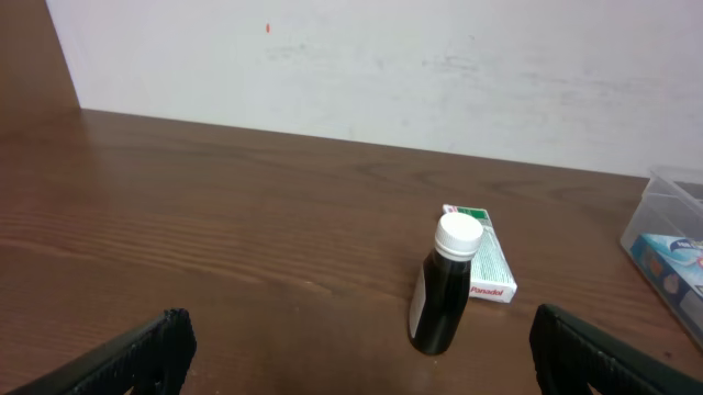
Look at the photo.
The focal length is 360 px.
How far do I shift left or right to line up with the box at (667, 256)?
The TCP must translate sideways to align with the box at (667, 256), by 31.8 cm to the right.
Distance between end-effector fingertips and the bottle at (443, 285)?
The bottle at (443, 285) lies roughly 16.3 cm from the fingertips.
the depth at the box at (667, 256)?
From the lens, the box at (667, 256) is about 35.9 cm away.
